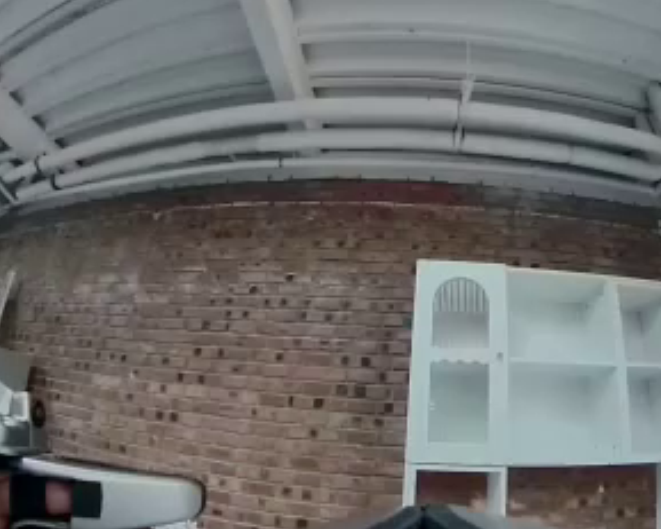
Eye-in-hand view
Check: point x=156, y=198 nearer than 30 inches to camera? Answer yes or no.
No.
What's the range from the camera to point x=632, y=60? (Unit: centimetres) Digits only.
109.2
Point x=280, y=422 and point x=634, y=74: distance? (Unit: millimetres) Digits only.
2181
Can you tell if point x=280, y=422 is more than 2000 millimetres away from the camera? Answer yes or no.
No.
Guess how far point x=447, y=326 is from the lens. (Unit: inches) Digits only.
39.5
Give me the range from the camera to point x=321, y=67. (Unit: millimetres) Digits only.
1658
